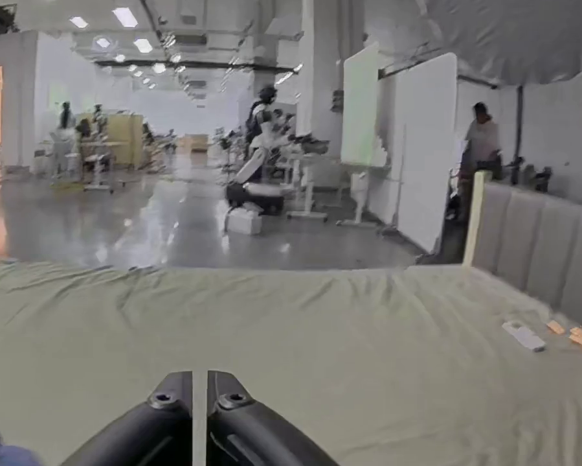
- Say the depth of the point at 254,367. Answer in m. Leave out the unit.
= 0.69
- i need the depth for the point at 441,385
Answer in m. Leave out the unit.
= 0.69
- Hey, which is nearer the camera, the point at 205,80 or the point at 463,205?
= point at 463,205
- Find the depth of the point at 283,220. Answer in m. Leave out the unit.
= 4.29
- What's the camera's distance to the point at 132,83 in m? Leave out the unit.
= 6.60
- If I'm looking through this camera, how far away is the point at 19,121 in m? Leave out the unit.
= 5.39
